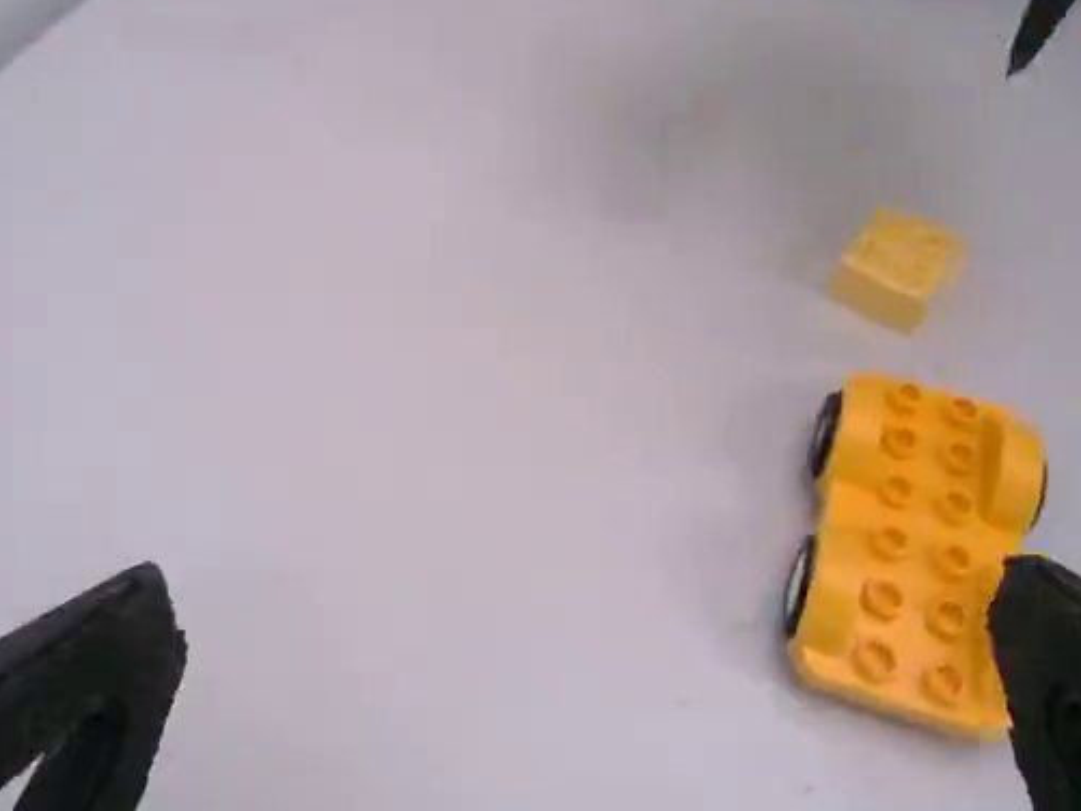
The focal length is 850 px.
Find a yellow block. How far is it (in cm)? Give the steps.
Pixel: (896, 268)
Edge pixels: (853, 239), (938, 295)
Apparent size = √((938 − 853)² + (295 − 239)²) = 102 px
Real size ≈ 3.4 cm
Distance from the camera = focal length × real size ÷ apparent size = 850 × 3.4 ÷ 102 = 28.3 cm
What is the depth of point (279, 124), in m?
0.365
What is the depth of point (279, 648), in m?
0.226
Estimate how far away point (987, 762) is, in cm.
20.9
